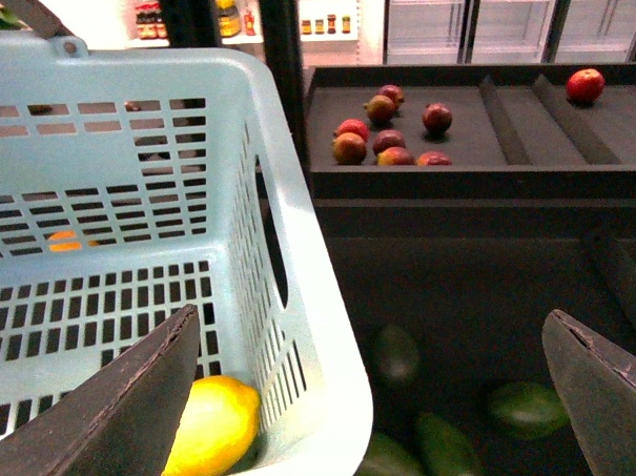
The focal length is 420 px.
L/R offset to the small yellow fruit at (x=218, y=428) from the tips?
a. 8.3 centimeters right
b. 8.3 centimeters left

b

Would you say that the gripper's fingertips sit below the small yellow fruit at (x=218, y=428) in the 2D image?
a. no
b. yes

a

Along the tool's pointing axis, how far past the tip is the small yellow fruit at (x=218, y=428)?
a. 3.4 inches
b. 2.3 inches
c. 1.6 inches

a

